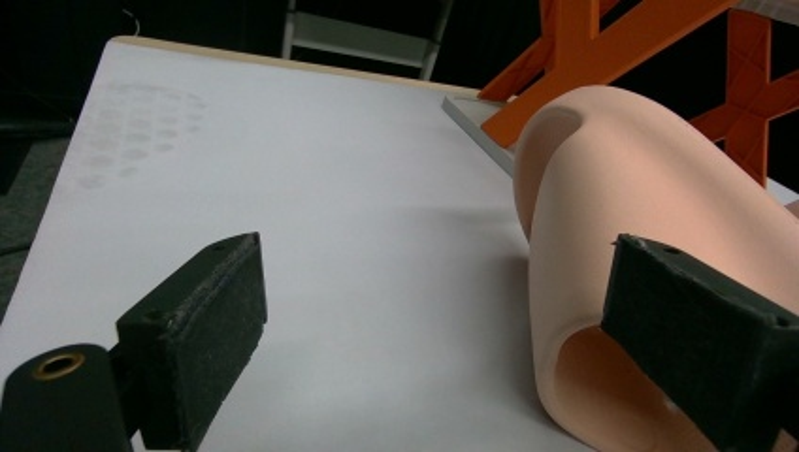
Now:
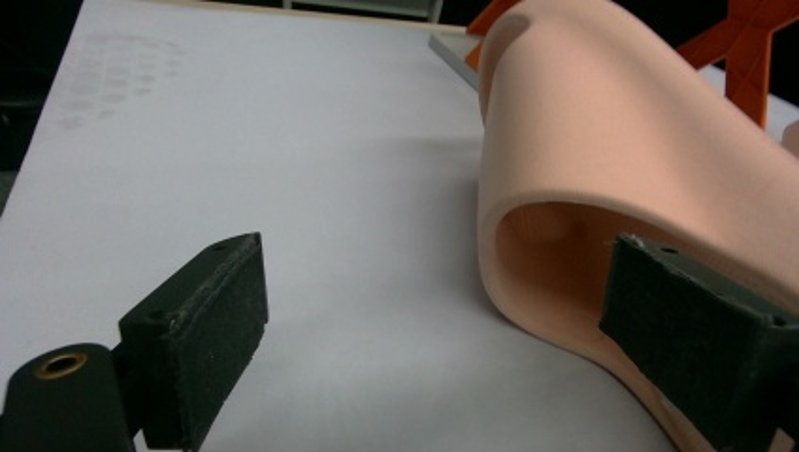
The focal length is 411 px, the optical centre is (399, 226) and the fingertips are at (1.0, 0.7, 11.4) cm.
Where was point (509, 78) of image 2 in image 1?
[561, 172]
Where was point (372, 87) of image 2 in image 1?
[391, 150]
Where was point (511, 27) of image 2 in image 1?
[560, 119]
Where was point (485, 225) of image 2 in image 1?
[549, 334]
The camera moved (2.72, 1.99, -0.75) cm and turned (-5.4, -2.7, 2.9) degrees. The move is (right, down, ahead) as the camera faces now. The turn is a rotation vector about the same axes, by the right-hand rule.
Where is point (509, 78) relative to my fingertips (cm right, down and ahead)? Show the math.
Same point in image 1: (561, 172)
Lens distortion: small
Without the rotation = (561, 172) rotated by (5.4, 2.7, -2.9) degrees = (583, 121)
Disparity in x = 583 - 509 = 74 px
Pixels from centre = 583 - 399 = 184 px
Depth = (focal length × move right - pixels from centre × move ahead) / disparity = (411 × 2.72 - 184 × (-0.75)) / 74 = (1117.92 - (-138)) / 74 = 1255.92 / 74 = 17.0 cm
Right of the camera = (x - centre x) × depth / focal length = (509 - 399) × 17.0 / 411 = 4.5 cm
Down from the camera = (y - centre y) × depth / focal length = (78 - 226) × 17.0 / 411 = -6.1 cm
Offset = (right, down, depth) - fingertips = (4.5, -6.1, 17.0) - (1.0, 0.7, 11.4) = (3.5, -6.8, 5.6) cm
Between the fingers? no
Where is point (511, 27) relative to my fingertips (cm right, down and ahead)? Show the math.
Same point in image 1: (560, 119)
Lens distortion: small
Without the rotation = (560, 119) rotated by (5.4, 2.7, -2.9) degrees = (581, 65)
Disparity in x = 581 - 511 = 70 px
Pixels from centre = 581 - 399 = 182 px
Depth = (focal length × move right - pixels from centre × move ahead) / disparity = (411 × 2.72 - 182 × (-0.75)) / 70 = (1117.92 - (-136.5)) / 70 = 1254.42 / 70 = 17.9 cm
Right of the camera = (x - centre x) × depth / focal length = (511 - 399) × 17.9 / 411 = 4.9 cm
Down from the camera = (y - centre y) × depth / focal length = (27 - 226) × 17.9 / 411 = -8.7 cm
Offset = (right, down, depth) - fingertips = (4.9, -8.7, 17.9) - (1.0, 0.7, 11.4) = (3.9, -9.4, 6.5) cm
Between the fingers? no
